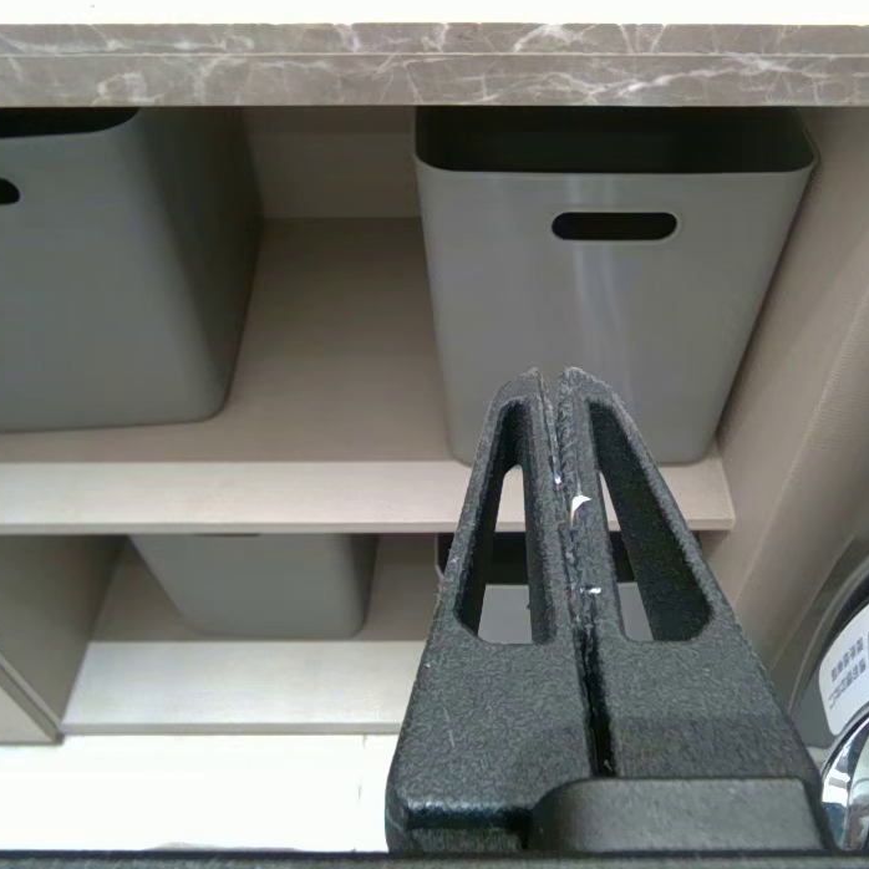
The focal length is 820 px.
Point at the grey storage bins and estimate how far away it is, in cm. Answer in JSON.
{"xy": [613, 284], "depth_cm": 55.7}
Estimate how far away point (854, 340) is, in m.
0.476
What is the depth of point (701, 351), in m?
0.612
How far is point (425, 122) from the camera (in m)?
0.546
